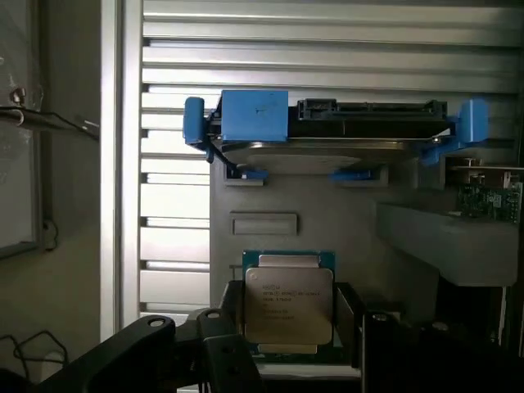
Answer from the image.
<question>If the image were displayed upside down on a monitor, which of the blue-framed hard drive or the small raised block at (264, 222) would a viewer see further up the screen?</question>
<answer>the small raised block</answer>
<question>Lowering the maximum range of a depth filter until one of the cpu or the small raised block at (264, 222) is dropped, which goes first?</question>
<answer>the small raised block</answer>
